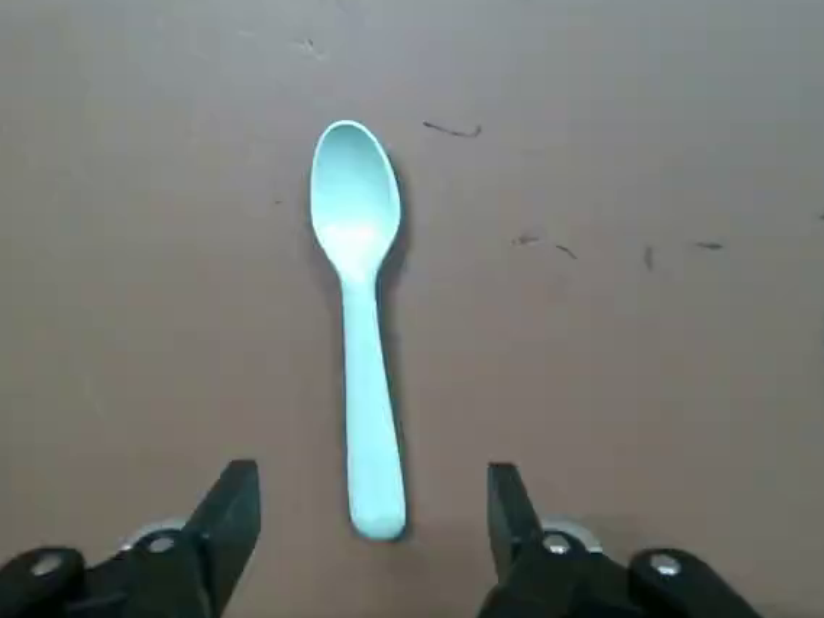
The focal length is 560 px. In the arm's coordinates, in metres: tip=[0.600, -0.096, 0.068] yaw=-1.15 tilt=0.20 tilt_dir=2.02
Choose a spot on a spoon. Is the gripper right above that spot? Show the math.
Spoon: pixel (362, 324)
Going straight down, the gripper lands at: (417, 406)
Error right in the picture ≈ -0.019 m
Error up in the picture ≈ 0.033 m
Picture right, in the arm's axes = (cos(yaw), sin(yaw)) = (cos(-1.15), sin(-1.15)) = (0.408, -0.913)
Picture up, in the arm's axes = (-sin(yaw), cos(yaw)) = (0.913, 0.408)
Move = error right · picture right + error up · picture up = -0.019 · (0.408, -0.913) + 0.033 · (0.913, 0.408) = (0.022, 0.031) m
New position = tip + move = (0.600, -0.096) + (0.022, 0.031) = (0.622, -0.065) m
Length of the move = √(0.022² + 0.031²) = 0.038 m
Lined up (within 0.02 m)? 0.038 ≥ 0.02, so no
